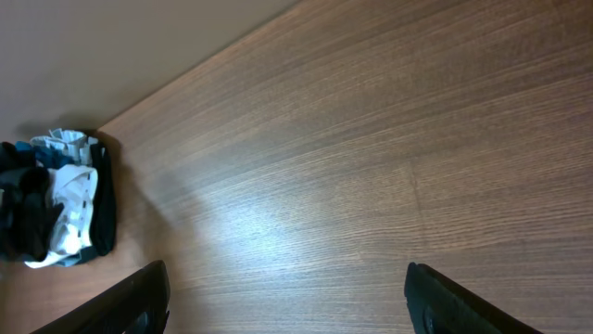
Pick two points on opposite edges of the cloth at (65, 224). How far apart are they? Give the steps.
Physical size ≈ 18.8 cm
Edge pixels: (56, 262), (80, 166)
Size in pixels = √((80 - 56)² + (262 - 166)²) = 99 px
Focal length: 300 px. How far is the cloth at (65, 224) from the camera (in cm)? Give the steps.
Distance from the camera = focal length × physical size / size in pixels = 300 × 18.8 / 99 = 57.0 cm
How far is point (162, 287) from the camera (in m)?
0.090
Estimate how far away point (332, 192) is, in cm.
38.0
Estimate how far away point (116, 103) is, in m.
0.619
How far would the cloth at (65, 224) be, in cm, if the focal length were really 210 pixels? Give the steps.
Distance from the camera = focal length × physical size / size in pixels = 210 × 18.8 / 99 = 39.9 cm
